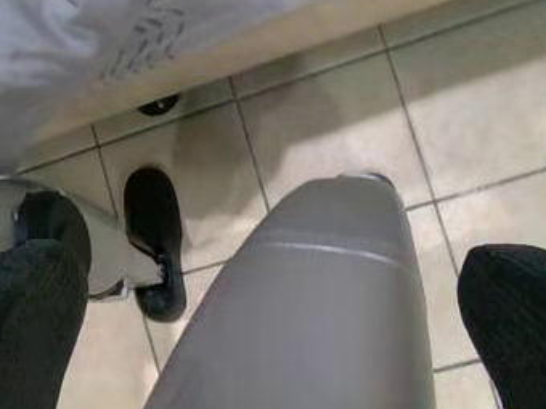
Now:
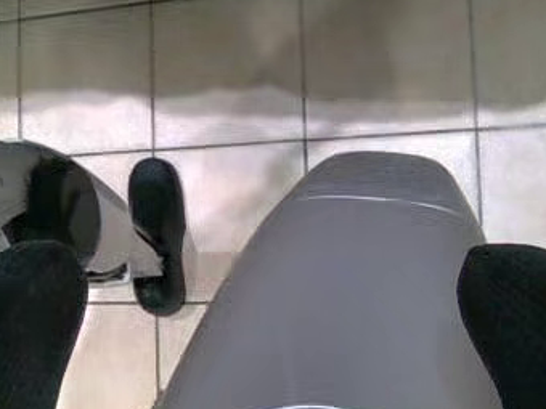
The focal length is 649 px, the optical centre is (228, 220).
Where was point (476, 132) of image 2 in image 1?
[433, 201]
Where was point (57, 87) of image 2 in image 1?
hidden
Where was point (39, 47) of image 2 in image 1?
out of view
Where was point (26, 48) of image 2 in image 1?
out of view
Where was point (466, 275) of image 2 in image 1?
on the gripper
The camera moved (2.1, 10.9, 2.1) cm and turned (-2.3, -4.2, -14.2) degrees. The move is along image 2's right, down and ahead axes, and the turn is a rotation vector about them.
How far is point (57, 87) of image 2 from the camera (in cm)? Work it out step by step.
Match in image 1: hidden, so can't triangulate
Estimated depth ≈ 78.1 cm
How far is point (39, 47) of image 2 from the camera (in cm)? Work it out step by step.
Match in image 1: out of view, so can't triangulate
Estimated depth ≈ 78.5 cm
